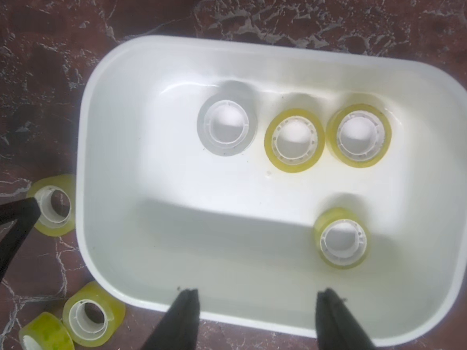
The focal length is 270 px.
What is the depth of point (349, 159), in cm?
20.5
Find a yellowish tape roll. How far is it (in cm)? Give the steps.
Position in the image: (54, 225)
Edge pixels: (51, 177), (51, 236)
Size in the image = 236 - 177 = 59 px
Real size ≈ 4.8 cm
Distance = focal length · real size / size in the image = 270 · 4.8 / 59 = 22.0 cm
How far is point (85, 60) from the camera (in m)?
0.23
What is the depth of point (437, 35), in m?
0.21
